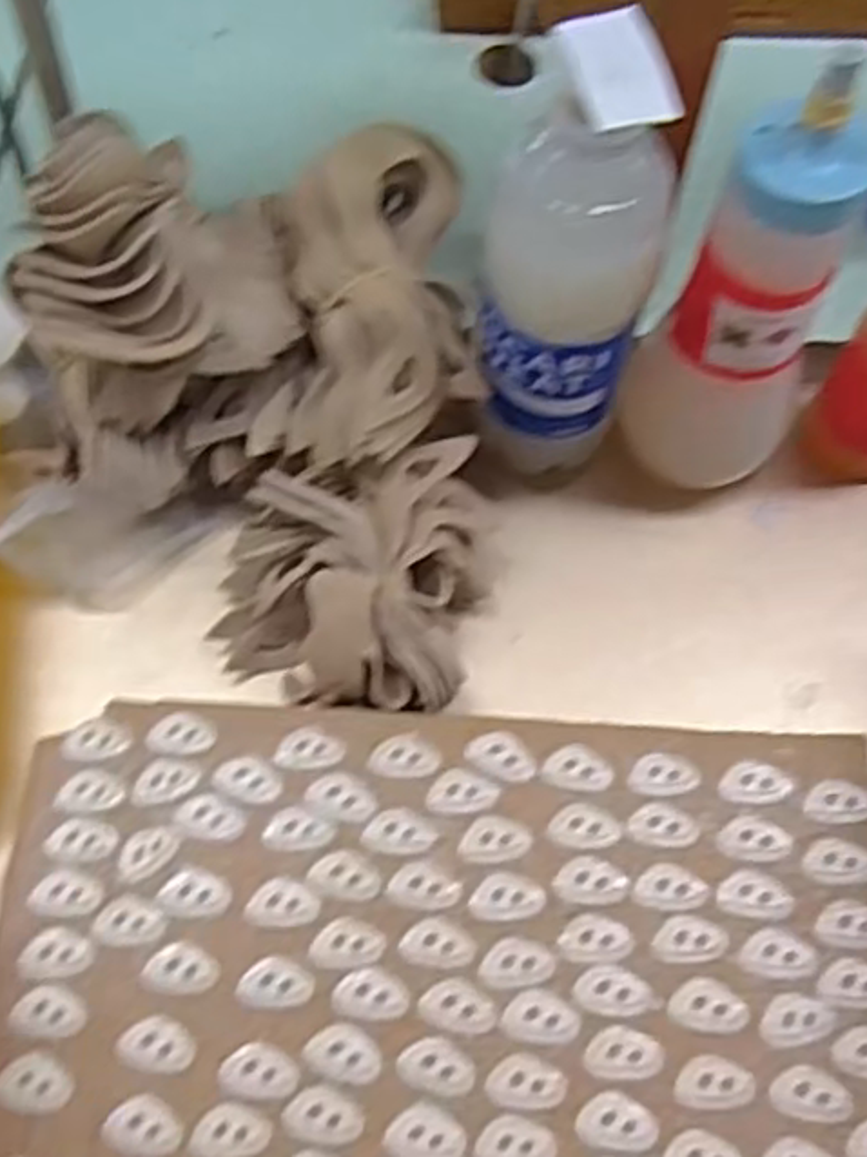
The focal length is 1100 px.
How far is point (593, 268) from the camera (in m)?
0.396
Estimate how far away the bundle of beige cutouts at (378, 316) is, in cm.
45.2
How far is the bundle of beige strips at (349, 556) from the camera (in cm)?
45.9
